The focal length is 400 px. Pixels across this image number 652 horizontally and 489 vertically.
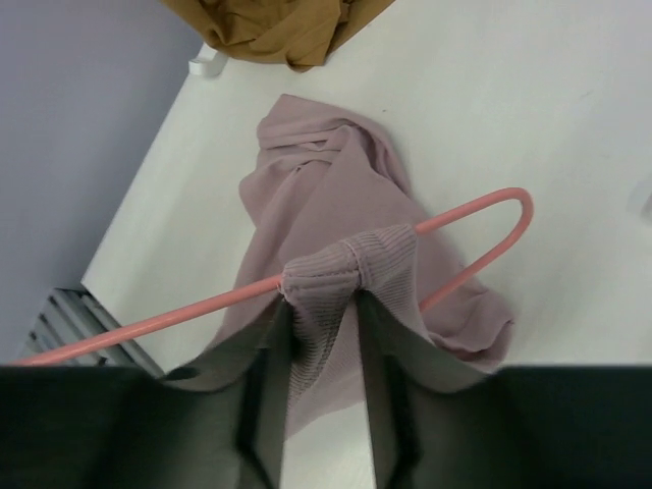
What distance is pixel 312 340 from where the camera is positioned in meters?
0.138

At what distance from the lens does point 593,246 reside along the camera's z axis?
10.51 inches

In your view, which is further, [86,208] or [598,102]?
[86,208]

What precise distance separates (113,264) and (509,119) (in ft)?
1.605

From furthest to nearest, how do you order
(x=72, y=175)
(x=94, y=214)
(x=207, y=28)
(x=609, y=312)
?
(x=94, y=214) > (x=72, y=175) > (x=207, y=28) > (x=609, y=312)

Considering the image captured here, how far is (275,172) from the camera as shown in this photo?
398 millimetres

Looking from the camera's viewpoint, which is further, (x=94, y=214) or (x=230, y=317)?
(x=94, y=214)

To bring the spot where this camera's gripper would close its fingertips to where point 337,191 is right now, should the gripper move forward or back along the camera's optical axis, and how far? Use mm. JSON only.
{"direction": "forward", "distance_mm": 182}

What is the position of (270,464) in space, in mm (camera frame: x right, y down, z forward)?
(-12, 44, 82)

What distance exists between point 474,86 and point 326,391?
0.292m

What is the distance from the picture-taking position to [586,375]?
3.4 centimetres

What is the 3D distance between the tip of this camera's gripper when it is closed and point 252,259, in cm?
23.9

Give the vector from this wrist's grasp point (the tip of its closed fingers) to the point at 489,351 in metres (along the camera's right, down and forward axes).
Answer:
(0.110, 0.051, 0.121)

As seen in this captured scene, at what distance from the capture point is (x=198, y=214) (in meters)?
0.464

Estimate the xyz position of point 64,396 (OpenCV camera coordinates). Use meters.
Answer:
(-0.022, 0.012, 0.033)

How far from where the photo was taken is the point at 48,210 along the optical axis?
523mm

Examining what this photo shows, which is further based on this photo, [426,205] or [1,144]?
[1,144]

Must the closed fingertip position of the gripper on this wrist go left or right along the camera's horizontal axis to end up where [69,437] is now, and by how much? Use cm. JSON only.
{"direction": "left", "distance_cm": 1.9}

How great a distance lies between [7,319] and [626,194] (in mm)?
714

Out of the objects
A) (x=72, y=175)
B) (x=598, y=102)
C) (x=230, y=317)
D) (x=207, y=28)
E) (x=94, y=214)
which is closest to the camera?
(x=598, y=102)

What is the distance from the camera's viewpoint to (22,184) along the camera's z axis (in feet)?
1.607

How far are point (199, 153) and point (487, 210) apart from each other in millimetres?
348

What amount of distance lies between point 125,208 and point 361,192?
0.369m

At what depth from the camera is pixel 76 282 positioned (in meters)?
0.595

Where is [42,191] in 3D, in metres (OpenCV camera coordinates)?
(-0.371, -0.075, 0.508)

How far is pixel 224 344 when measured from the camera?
0.311 ft

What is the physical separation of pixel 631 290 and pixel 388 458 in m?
0.255
